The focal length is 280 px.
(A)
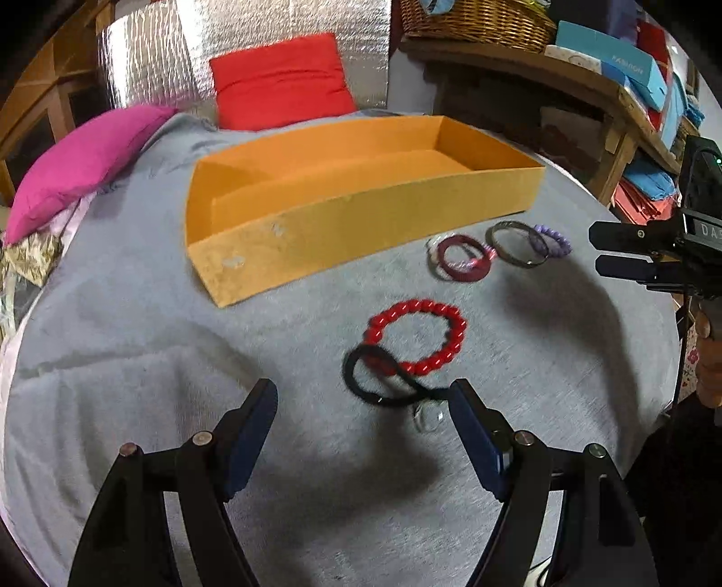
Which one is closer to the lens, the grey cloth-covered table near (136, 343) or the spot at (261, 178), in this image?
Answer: the grey cloth-covered table near (136, 343)
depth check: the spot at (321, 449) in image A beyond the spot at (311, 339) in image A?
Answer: no
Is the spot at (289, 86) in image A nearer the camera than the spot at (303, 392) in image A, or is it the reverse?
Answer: the spot at (303, 392) in image A
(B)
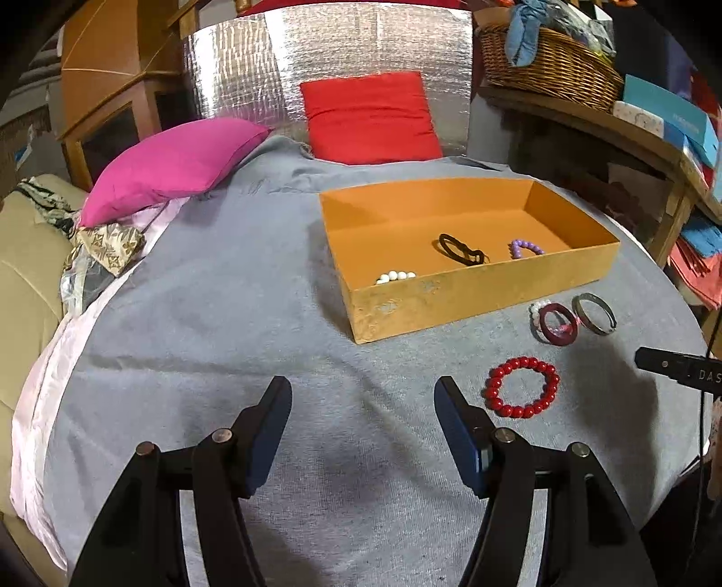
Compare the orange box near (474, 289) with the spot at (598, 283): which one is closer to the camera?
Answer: the orange box near (474, 289)
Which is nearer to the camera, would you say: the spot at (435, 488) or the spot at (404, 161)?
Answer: the spot at (435, 488)
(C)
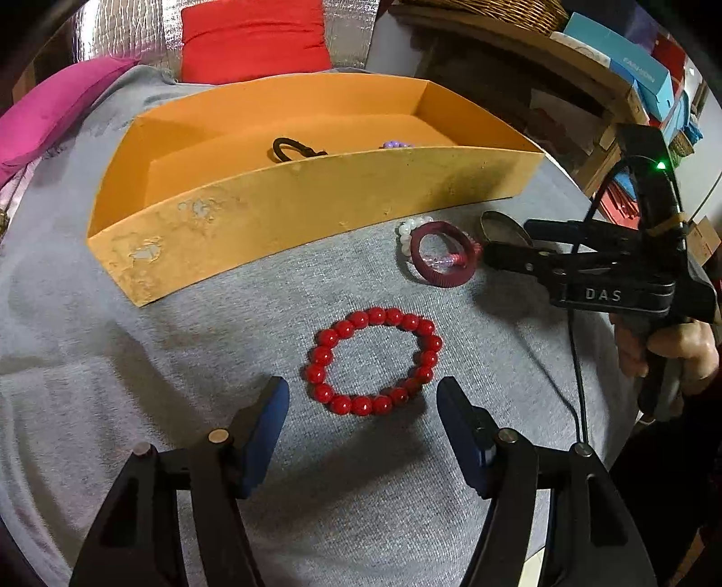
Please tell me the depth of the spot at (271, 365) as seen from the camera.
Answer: 5.1 inches
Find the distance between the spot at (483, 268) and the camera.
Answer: 7.2 inches
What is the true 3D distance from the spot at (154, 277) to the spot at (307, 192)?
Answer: 3.8 inches
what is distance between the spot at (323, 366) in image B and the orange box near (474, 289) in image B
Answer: 5.6 inches
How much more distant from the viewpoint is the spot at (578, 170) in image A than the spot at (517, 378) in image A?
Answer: 16.2 inches
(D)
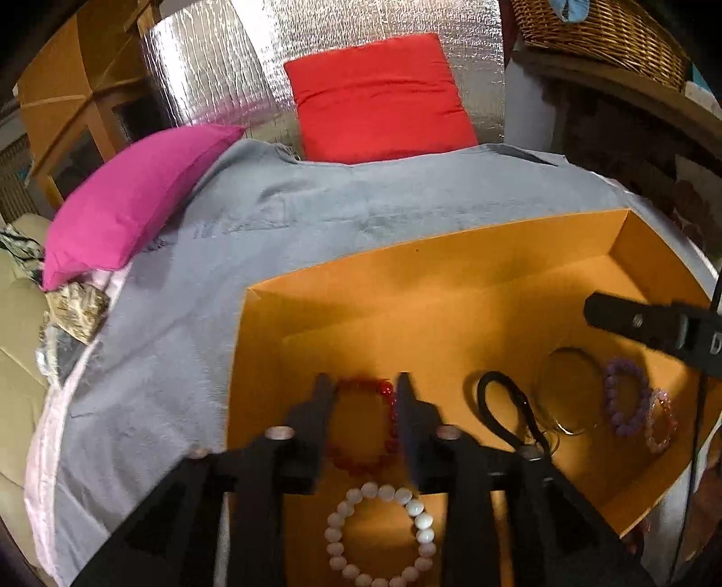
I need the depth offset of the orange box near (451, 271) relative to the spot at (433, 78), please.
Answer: -10.9 inches
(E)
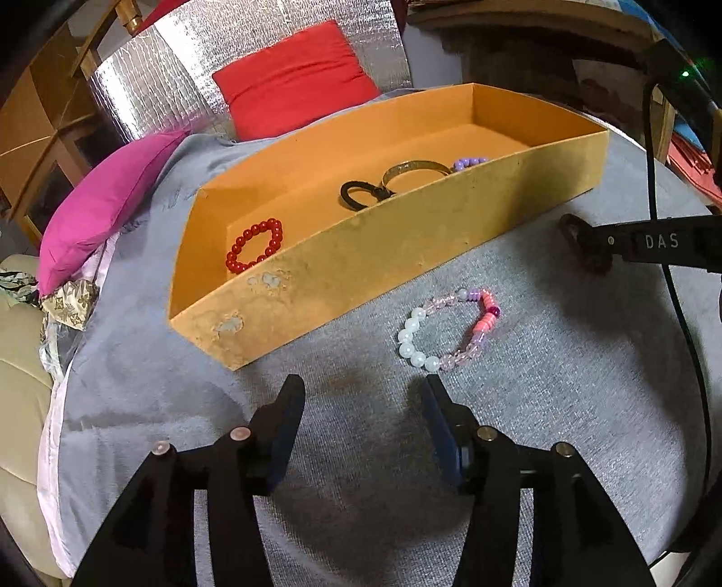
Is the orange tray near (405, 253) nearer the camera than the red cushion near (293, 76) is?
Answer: yes
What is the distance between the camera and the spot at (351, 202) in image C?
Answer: 6.1 inches
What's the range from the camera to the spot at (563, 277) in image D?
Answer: 8.0 inches
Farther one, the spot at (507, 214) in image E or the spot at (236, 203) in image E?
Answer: the spot at (236, 203) in image E
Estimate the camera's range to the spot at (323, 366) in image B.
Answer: 8.9 inches
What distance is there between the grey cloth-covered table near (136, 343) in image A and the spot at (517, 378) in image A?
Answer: 11.5 inches
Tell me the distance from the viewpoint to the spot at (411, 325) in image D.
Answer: 8.1 inches
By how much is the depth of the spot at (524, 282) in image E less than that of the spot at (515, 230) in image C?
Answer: 2.8 inches
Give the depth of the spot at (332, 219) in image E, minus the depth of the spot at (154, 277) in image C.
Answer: 4.1 inches
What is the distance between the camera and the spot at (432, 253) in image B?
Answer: 12.5 inches
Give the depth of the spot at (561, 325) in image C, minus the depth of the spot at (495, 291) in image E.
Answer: 0.9 inches
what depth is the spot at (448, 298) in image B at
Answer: 8.7 inches
